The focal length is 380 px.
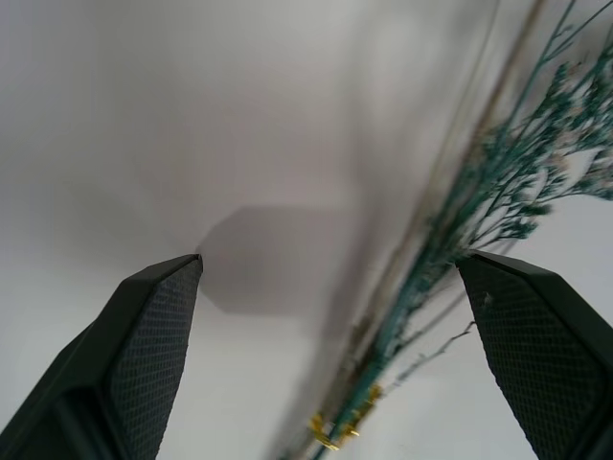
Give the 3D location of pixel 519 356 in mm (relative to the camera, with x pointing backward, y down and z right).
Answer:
(-76, 26, 44)

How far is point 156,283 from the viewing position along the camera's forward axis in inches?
2.91

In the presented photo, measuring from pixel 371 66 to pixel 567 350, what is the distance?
72mm

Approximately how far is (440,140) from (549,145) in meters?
0.025

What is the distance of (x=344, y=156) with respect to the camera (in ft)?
0.323

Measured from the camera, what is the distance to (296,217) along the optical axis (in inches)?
4.05

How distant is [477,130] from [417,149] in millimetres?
15

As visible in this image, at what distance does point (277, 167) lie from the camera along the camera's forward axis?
9.9 cm

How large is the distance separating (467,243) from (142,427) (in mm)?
84

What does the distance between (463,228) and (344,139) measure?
0.039 metres

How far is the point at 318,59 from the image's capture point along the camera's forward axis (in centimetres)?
9.0

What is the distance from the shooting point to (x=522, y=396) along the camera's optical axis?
7.4cm

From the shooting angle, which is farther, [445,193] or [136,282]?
[445,193]

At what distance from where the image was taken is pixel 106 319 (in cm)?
6.5

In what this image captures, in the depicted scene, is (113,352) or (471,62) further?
(471,62)

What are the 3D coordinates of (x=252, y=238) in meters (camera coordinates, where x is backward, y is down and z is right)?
(-0.104, 0.003, -0.013)

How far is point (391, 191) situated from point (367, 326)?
0.040m

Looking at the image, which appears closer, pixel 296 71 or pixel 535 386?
pixel 535 386

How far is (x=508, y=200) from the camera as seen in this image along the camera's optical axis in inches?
3.73

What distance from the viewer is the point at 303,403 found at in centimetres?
11.7

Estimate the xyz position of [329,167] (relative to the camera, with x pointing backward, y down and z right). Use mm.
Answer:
(-99, -16, 7)
